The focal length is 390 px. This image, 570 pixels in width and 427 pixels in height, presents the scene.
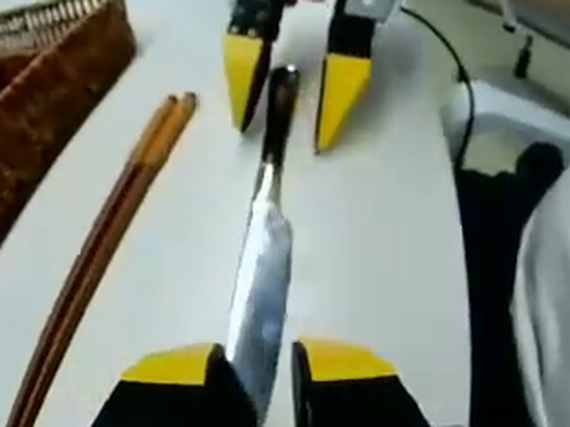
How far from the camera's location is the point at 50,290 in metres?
0.138

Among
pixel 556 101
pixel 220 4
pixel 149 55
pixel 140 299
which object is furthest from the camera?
pixel 556 101

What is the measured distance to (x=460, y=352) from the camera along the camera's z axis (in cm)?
12.2

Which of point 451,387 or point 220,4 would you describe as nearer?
point 451,387

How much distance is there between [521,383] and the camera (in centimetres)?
19.5

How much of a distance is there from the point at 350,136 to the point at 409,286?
0.085 meters

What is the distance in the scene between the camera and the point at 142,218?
0.530ft

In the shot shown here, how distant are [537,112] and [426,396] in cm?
37.9

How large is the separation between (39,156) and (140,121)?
0.063 metres

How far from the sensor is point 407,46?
0.254m

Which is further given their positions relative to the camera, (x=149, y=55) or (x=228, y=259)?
(x=149, y=55)

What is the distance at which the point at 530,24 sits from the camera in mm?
895

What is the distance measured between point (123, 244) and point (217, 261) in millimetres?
42

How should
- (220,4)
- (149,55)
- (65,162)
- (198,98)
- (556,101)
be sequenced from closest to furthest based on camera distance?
(65,162), (198,98), (149,55), (220,4), (556,101)

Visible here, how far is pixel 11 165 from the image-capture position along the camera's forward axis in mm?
163

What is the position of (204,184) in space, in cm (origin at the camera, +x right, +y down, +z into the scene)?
(-3.7, -1.3, 17.4)

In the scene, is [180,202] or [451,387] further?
[180,202]

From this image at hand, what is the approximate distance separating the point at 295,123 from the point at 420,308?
0.373ft

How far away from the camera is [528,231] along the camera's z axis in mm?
257

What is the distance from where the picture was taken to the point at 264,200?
0.167 m

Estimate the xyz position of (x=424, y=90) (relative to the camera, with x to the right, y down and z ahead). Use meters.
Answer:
(0.087, -0.072, 0.218)

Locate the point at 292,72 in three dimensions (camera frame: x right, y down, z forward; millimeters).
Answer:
(6, -86, 228)

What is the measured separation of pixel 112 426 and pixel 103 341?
0.067 m
